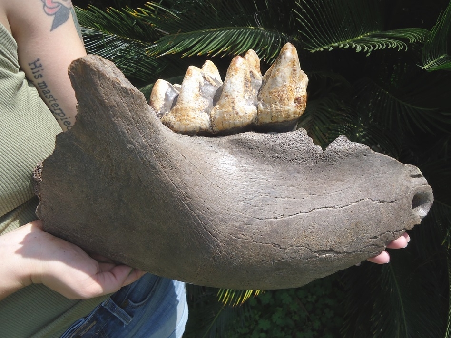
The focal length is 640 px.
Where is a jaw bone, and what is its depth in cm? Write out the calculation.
Position in the image: (216, 195)
Edge pixels: (45, 166), (416, 223)
Span in the image = √((416 − 45)² + (223 − 166)²) = 375 px
Actual span ≈ 43.0 cm
Distance = focal length × actual span / span in the image = 640 × 43.0 / 375 = 73.4 cm
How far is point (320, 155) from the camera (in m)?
0.771
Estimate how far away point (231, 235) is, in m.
0.729
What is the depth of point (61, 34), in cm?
76.6
